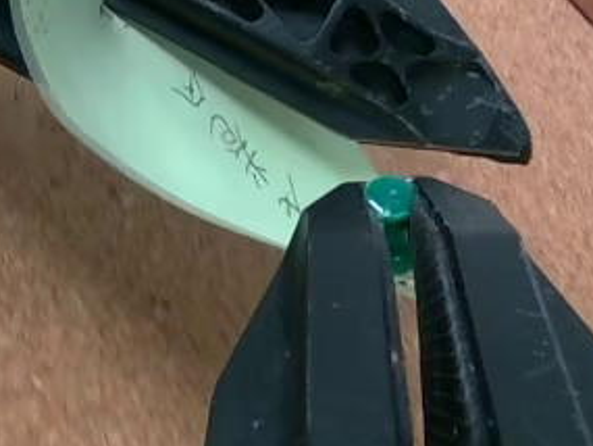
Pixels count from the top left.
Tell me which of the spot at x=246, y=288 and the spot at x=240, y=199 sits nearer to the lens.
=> The spot at x=240, y=199.
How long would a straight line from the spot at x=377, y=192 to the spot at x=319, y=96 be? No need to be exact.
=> Approx. 3cm.
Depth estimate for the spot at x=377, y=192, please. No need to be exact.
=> Approx. 10cm.
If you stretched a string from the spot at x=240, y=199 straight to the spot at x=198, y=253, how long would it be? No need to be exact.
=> Approx. 7cm.
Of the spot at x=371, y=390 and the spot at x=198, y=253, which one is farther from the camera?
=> The spot at x=198, y=253.
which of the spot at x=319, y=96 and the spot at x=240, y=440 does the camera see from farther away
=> The spot at x=319, y=96.
